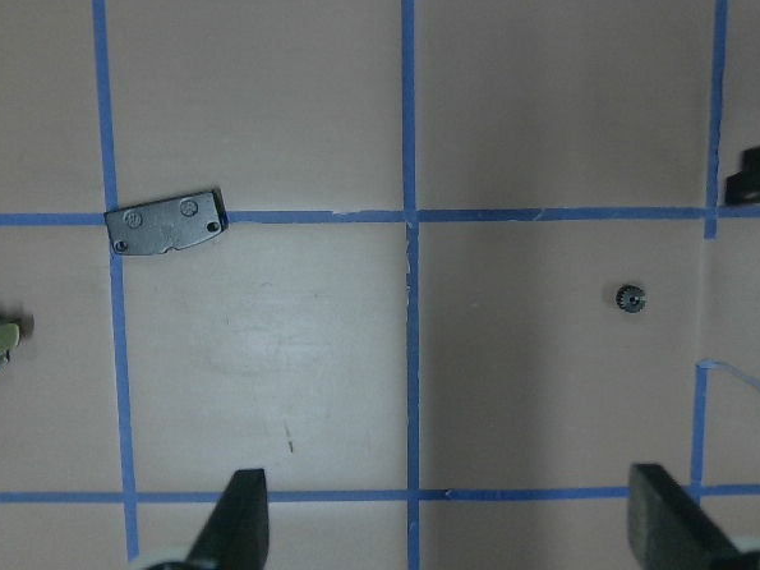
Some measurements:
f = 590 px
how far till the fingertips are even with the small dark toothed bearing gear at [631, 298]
0.327 meters
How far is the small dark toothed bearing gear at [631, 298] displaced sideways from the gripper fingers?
0.176 meters right
